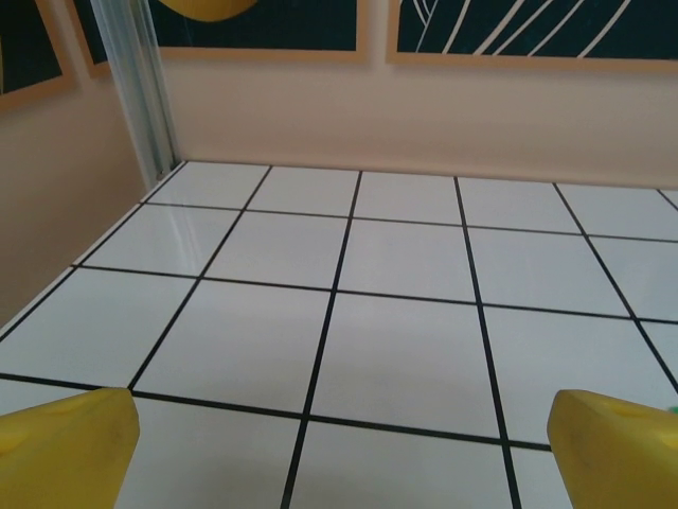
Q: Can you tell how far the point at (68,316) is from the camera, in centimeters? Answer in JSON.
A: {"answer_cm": 27.7}
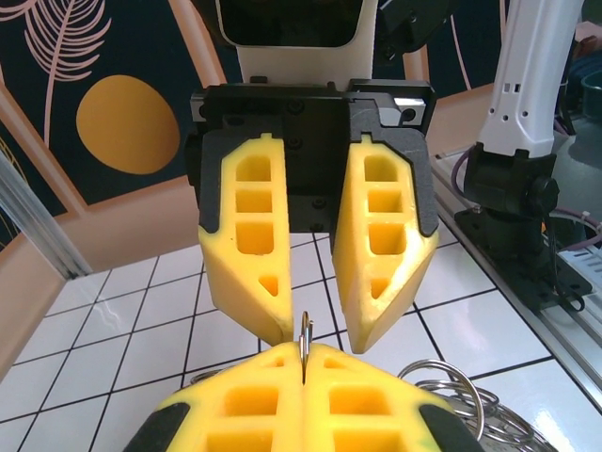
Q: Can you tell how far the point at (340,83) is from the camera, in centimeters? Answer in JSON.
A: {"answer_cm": 15.0}
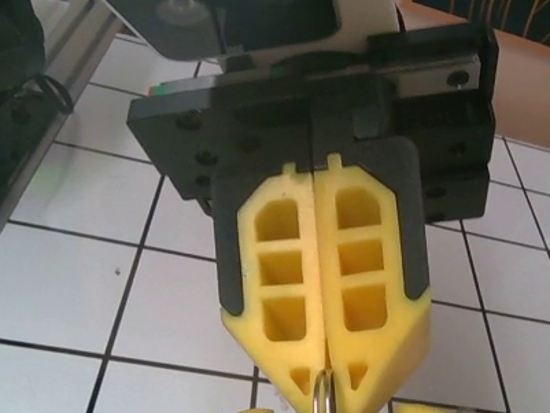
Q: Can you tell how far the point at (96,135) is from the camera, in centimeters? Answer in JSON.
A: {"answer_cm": 51.6}
